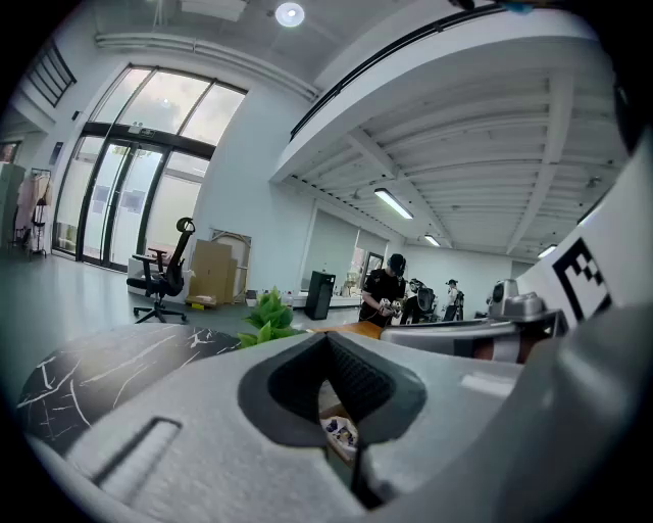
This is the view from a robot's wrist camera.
- Which one is less deep in the scene, the spot at (320, 267) or the spot at (221, 240)?
- It's the spot at (221, 240).
- Can you see a plant? Yes or no?
- yes
- Is the spot at (289, 209) farther from the camera than the spot at (318, 154), or is it the other way around?
- The spot at (289, 209) is the farther one.
